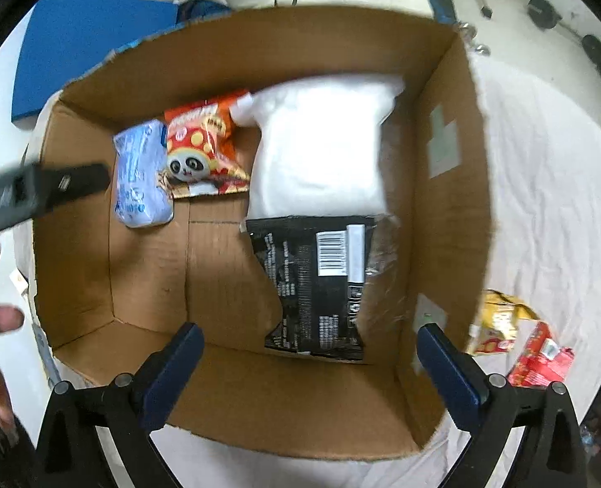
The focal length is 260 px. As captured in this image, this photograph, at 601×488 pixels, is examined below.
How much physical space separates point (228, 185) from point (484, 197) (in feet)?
0.557

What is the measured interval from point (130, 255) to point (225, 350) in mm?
142

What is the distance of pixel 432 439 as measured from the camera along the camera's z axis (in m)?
0.097

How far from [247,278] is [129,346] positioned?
14.2 centimetres

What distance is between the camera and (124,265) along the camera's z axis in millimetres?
231

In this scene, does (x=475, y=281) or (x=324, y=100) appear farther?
(x=324, y=100)

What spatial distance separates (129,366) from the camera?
165mm

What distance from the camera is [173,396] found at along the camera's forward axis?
0.072m

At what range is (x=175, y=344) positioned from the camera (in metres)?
0.085

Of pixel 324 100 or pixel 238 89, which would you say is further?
pixel 238 89

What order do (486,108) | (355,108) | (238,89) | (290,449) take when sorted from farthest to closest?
(238,89)
(355,108)
(290,449)
(486,108)

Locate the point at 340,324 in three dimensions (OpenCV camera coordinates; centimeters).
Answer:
(2.8, 5.6, 17.3)

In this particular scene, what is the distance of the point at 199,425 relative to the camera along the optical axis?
120 mm

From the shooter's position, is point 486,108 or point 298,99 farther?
point 298,99

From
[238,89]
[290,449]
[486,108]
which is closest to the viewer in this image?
[486,108]

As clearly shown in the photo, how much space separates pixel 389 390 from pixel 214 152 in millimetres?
216

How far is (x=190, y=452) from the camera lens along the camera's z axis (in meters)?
0.241

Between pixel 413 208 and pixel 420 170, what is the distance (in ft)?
0.100

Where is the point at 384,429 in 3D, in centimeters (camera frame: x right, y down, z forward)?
(5.1, 11.4, 12.2)

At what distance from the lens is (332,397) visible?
15.8 centimetres

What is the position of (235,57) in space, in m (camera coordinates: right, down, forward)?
(-0.046, -0.131, 0.140)

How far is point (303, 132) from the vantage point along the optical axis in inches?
5.41

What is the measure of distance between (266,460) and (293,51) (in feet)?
1.307
